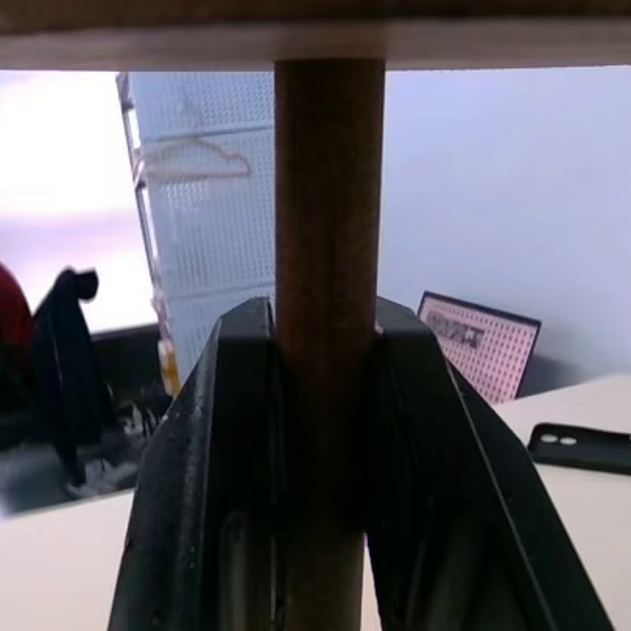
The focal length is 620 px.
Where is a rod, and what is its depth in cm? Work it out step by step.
Pixel: (327, 352)
Edge pixels: (279, 345), (370, 345)
Size in pixels = 370 − 279 = 91 px
Real size ≈ 1.1 cm
Depth = focal length × real size / size in pixels = 620 × 1.1 / 91 = 7.5 cm
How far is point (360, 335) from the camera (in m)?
0.074
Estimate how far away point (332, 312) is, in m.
0.073
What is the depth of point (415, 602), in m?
0.062
